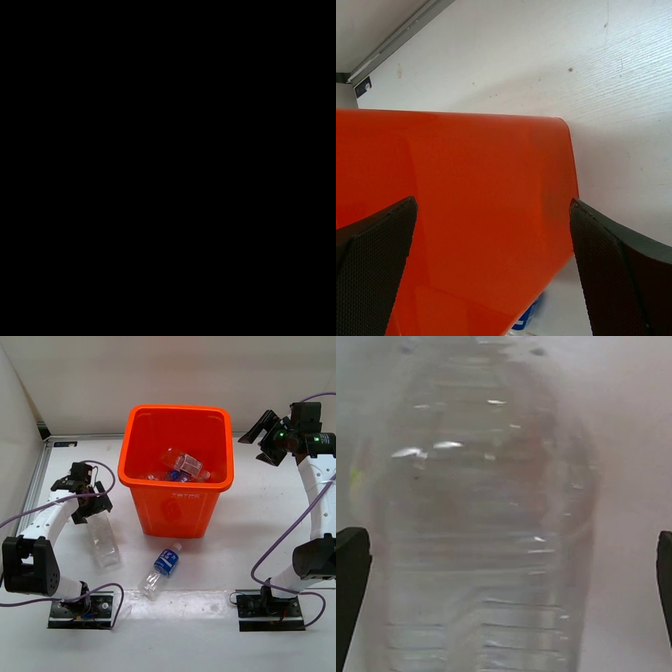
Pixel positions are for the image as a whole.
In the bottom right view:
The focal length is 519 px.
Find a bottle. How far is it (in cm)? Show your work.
Location: (473, 531)
Opposite edges: (359, 517), (593, 517)
Size in pixels = 593 - 359 = 234 px
Actual size: about 10.8 cm
Distance from the camera = focal length * actual size / size in pixels = 519 * 10.8 / 234 = 24.0 cm
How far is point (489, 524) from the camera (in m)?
0.243
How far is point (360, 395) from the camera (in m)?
0.206
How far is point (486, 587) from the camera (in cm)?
26.1
